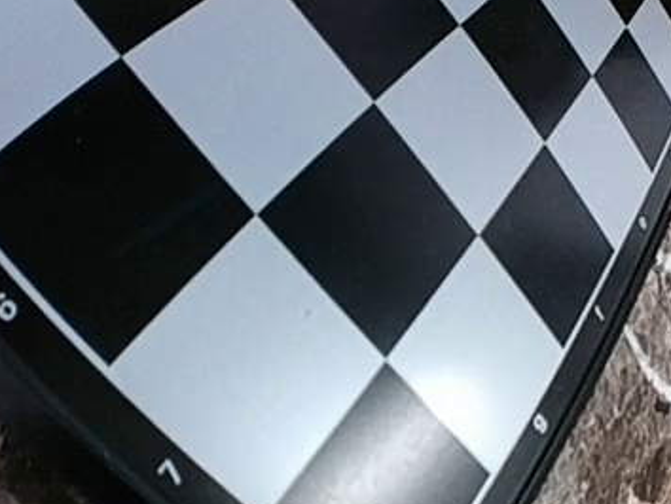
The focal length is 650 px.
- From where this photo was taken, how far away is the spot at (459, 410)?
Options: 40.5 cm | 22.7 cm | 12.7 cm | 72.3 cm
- 12.7 cm
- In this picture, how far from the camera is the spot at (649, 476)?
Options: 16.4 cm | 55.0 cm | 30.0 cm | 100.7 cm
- 16.4 cm
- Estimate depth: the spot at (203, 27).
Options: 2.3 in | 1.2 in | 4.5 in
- 4.5 in
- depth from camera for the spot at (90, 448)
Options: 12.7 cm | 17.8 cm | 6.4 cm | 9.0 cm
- 9.0 cm
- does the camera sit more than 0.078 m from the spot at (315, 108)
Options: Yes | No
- Yes
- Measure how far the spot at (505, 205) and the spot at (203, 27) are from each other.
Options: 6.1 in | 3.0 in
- 3.0 in
